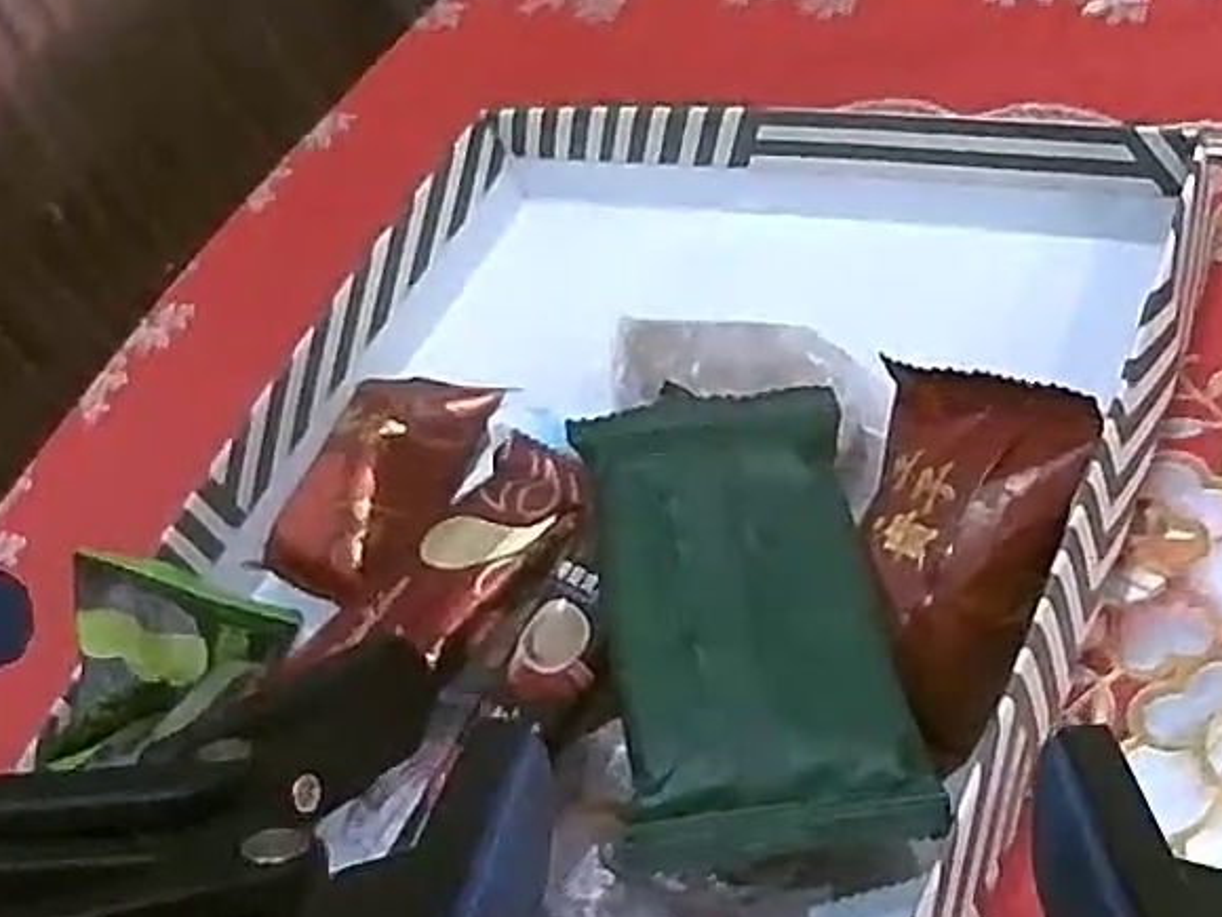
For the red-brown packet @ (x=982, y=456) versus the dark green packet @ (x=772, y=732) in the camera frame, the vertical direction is up.
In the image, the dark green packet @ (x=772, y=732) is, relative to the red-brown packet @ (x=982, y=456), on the left.
